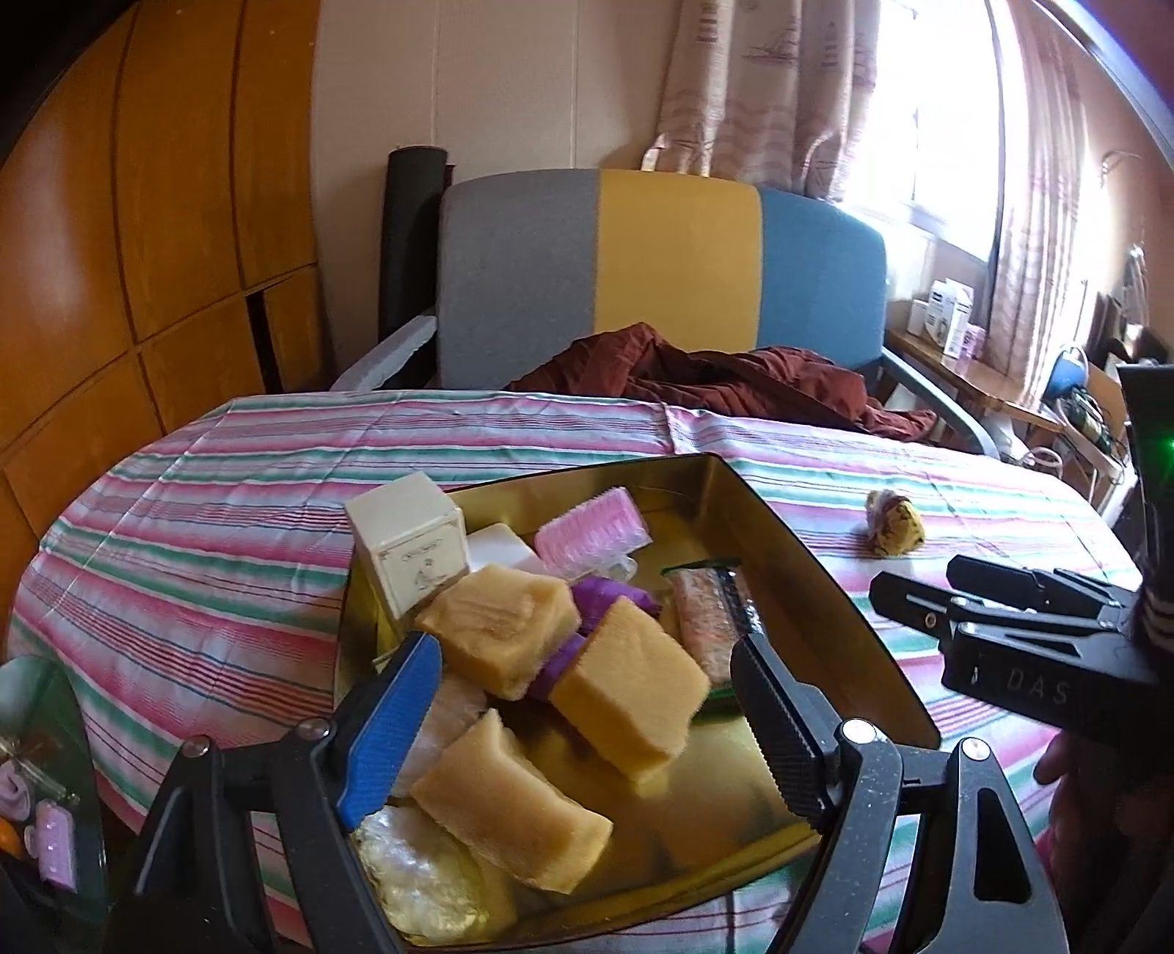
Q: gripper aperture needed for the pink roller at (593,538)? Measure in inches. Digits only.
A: 1.8
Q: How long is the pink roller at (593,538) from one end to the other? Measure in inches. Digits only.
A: 2.6
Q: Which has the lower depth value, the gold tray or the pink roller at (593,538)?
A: gold tray
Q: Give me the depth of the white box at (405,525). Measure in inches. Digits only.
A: 8.2
